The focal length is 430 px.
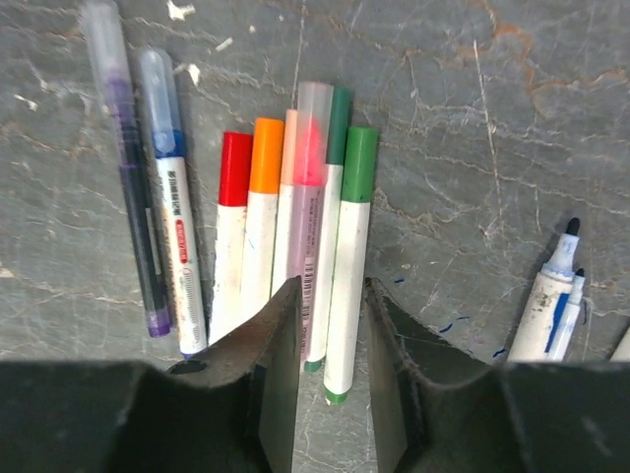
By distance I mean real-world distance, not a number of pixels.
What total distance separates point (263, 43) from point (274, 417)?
149 mm

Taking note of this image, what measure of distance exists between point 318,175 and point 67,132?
11.3 centimetres

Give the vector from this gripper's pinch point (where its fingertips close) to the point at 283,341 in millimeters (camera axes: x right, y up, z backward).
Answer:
(-14, -6, 54)

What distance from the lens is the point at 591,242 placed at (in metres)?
0.180

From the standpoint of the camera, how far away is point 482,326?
19.1 cm

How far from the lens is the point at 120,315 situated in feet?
0.669

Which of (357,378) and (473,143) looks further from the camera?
(357,378)

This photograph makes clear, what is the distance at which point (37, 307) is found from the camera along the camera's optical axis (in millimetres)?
206

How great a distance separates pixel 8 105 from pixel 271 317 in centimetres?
16.6

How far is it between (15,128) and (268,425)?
187mm

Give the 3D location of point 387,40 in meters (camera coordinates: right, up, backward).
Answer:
(0.030, 0.080, -0.172)

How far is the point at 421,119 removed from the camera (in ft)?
0.579

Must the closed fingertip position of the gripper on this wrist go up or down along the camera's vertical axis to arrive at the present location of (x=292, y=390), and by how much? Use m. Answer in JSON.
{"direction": "down", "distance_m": 0.023}

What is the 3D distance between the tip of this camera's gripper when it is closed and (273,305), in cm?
3.9

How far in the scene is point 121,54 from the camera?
6.93 inches

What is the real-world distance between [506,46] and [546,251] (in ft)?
0.291

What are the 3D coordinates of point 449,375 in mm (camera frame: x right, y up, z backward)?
(22, -23, -69)

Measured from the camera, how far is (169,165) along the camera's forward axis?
17.9 centimetres

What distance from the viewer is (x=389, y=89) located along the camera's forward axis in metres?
0.175

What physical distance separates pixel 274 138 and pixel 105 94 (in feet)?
0.233

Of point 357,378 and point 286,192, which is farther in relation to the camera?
point 357,378

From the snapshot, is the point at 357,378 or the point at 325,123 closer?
the point at 325,123

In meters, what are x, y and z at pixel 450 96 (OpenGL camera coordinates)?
(0.056, 0.058, -0.174)

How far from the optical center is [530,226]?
181mm

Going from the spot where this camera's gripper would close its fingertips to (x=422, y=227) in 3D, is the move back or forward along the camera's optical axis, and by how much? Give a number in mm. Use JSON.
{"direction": "forward", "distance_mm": 35}
